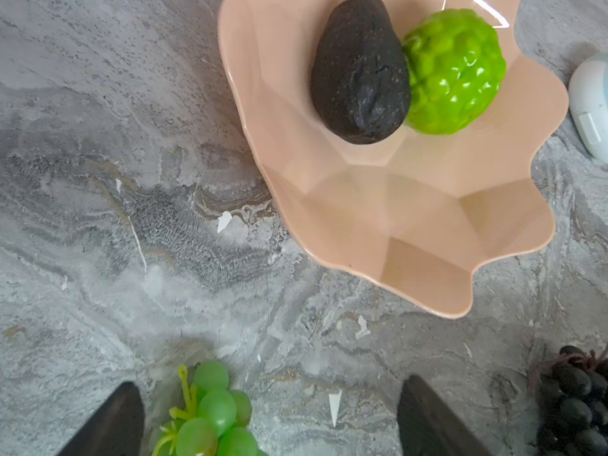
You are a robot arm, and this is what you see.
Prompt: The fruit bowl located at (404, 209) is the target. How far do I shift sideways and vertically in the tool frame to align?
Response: The in-plane displacement from the gripper axis to the fruit bowl located at (404, 209) amounts to 9 centimeters to the right and 4 centimeters down.

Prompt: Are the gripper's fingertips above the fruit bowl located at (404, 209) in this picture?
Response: No.

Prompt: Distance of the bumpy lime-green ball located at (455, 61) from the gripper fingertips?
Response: 19 centimeters, roughly.

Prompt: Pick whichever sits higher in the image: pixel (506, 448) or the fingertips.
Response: In the image, the fingertips appear higher than pixel (506, 448).

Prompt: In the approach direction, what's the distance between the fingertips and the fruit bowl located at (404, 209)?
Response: The fruit bowl located at (404, 209) is 16 centimeters ahead.

